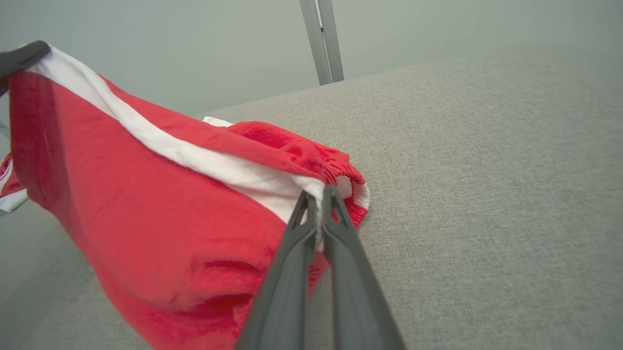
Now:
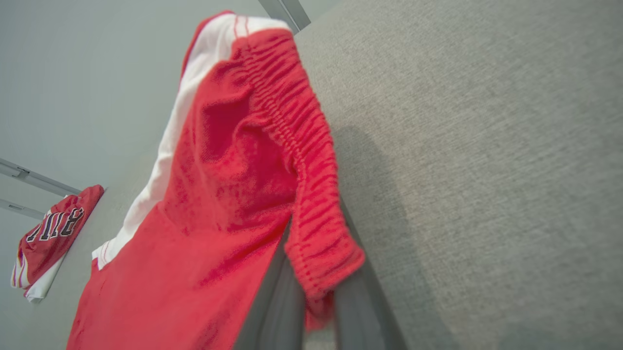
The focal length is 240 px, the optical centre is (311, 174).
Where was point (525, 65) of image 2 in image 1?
[489, 152]
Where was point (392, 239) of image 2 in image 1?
[384, 225]
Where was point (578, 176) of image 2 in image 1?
[502, 216]
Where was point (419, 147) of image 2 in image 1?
[414, 178]
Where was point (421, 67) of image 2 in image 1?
[427, 134]
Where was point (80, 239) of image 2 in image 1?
hidden
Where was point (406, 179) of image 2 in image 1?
[402, 193]
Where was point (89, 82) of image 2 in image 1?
[137, 46]
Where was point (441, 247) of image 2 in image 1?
[415, 235]
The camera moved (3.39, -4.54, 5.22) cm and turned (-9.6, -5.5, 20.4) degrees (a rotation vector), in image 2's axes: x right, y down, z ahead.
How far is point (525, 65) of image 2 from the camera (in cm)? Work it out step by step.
Match in image 1: (489, 152)
Lens distortion: too large to triangulate
Depth ≈ 11.7 cm
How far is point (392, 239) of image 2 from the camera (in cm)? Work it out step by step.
Match in image 1: (384, 225)
Lens distortion: small
With the camera's turn undone = (384, 225) rotated by (9.6, 5.5, -20.4) degrees = (415, 153)
Parallax in y = 153 - 239 = -86 px
Pixels from centre = 153 - 174 = -21 px
Depth = (focal length · move down - pixels from centre · move ahead) / parallax = (240 · (-4.54) - (-21) · 5.22) / (-86) = (-1089.6 - (-109.62)) / (-86) = -979.98 / (-86) = 11.4 cm
